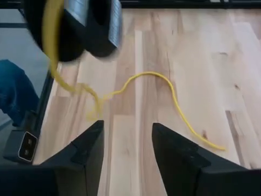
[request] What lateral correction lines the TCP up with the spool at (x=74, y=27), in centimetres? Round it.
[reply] 3 cm left, roughly.
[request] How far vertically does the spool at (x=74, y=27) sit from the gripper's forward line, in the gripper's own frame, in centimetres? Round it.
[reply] That's 6 cm up, gripper frame.
